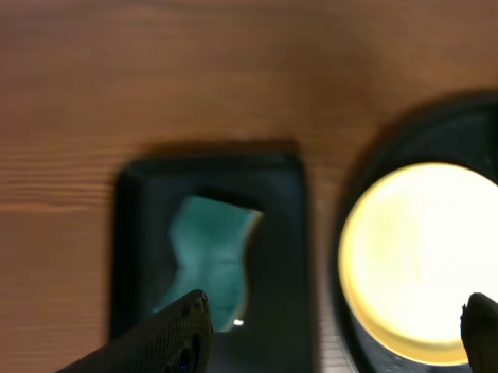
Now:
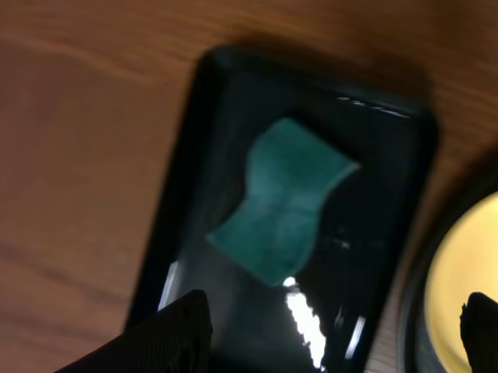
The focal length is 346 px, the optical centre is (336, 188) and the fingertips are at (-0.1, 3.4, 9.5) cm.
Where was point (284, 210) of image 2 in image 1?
[211, 266]
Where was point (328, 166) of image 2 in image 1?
[236, 221]
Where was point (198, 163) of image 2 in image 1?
[135, 256]
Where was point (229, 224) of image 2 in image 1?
[170, 293]
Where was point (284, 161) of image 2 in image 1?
[200, 228]
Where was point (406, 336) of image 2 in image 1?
[345, 334]
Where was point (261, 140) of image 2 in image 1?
[177, 219]
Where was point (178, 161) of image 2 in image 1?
[117, 259]
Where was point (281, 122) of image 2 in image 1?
[188, 200]
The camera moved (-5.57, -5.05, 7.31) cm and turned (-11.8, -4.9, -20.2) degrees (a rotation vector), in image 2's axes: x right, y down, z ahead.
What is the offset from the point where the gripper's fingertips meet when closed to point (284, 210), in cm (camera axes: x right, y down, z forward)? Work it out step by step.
Match in image 1: (211, 266)
Lens distortion: small
Corrected for the turn = (211, 266) rotated by (11.8, 4.9, 20.2) degrees = (238, 153)
Shift in y = 153 - 210 = -57 px
Pixels from centre = 153 - 188 = -35 px
Depth = (focal length * move down - pixels from centre * move ahead) / shift = (346 * (-5.05) - (-35) * 7.31) / (-57) = (-1747.3 - (-255.85)) / (-57) = -1491.45 / (-57) = 26.2 cm
Right of the camera = (x - centre x) * depth / focal length = (284 - 336) * 26.2 / 346 = -3.9 cm
Down from the camera = (y - centre y) * depth / focal length = (210 - 188) * 26.2 / 346 = 1.7 cm
From the fingertips = (right, down, depth) - fingertips = (-3.9, 1.7, 26.2) - (-0.1, 3.4, 9.5) = (-3.8, -1.7, 16.7) cm
Between the fingers? no
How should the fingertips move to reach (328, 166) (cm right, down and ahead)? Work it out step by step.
Match in image 1: (236, 221)
Lens distortion: small
Corrected for the turn = (236, 221) rotated by (11.8, 4.9, 20.2) degrees = (273, 120)
Shift in x = 273 - 328 = -55 px
Pixels from centre = 273 - 336 = -63 px
Depth = (focal length * move right - pixels from centre * move ahead) / shift = (346 * (-5.57) - (-63) * 7.31) / (-55) = (-1927.22 - (-460.53)) / (-55) = -1466.69 / (-55) = 26.7 cm
Right of the camera = (x - centre x) * depth / focal length = (328 - 336) * 26.7 / 346 = -0.6 cm
Down from the camera = (y - centre y) * depth / focal length = (166 - 188) * 26.7 / 346 = -1.7 cm
From the fingertips = (right, down, depth) - fingertips = (-0.6, -1.7, 26.7) - (-0.1, 3.4, 9.5) = (-0.5, -5.1, 17.2) cm
Between the fingers? no
